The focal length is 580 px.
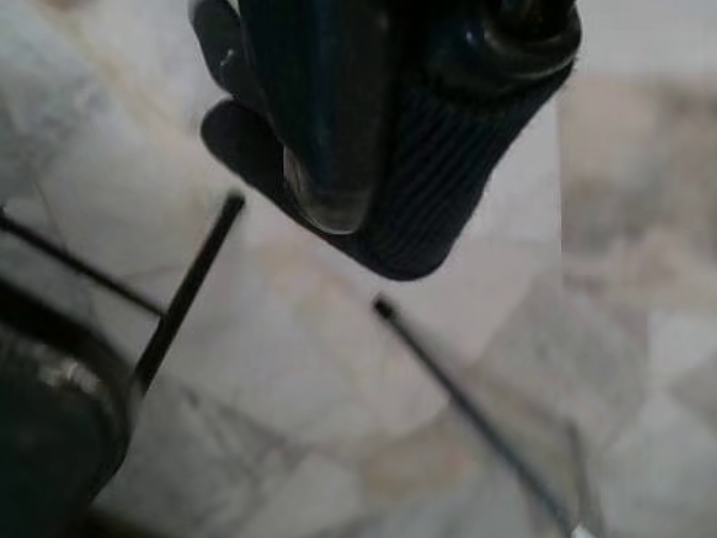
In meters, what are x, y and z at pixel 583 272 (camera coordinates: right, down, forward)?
(0.320, 0.005, 0.818)

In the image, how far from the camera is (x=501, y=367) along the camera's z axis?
865mm

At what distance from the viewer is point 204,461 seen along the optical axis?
867mm

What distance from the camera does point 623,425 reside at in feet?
3.107

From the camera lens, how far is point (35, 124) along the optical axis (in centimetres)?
63.9

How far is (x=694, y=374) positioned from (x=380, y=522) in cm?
56.3

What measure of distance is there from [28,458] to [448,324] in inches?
22.78

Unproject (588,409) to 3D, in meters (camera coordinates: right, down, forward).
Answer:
(0.367, 0.223, 0.922)

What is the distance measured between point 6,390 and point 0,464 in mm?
52

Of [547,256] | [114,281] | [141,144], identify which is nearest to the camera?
[114,281]

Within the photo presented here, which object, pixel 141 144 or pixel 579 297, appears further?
pixel 579 297

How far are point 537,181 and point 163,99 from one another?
1.533 ft

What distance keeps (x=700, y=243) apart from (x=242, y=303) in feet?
2.141

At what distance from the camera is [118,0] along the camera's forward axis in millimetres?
600

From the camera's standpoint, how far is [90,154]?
0.660m

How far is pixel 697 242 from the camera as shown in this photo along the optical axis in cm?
82.3

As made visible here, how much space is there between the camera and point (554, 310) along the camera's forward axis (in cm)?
83.7

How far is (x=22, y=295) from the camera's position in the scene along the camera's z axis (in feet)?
1.116

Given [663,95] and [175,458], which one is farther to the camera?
[175,458]

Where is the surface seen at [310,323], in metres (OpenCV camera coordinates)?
(-0.064, 0.073, 0.797)

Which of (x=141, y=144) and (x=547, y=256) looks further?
(x=547, y=256)

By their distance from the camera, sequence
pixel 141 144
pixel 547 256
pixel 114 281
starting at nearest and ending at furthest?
1. pixel 114 281
2. pixel 141 144
3. pixel 547 256

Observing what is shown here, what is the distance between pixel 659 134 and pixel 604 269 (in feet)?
0.644
